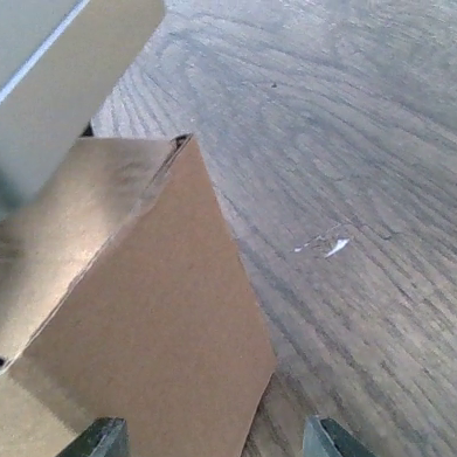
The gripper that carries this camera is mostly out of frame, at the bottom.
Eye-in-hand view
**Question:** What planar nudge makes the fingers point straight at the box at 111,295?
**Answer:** About 2.0 cm to the left and 3.1 cm up.

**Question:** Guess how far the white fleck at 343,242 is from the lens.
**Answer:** About 19.9 cm.

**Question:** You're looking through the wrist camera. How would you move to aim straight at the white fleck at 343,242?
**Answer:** About 5.6 cm to the right and 0.2 cm up.

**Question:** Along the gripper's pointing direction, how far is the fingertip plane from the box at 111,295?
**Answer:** Close to 0.8 cm.

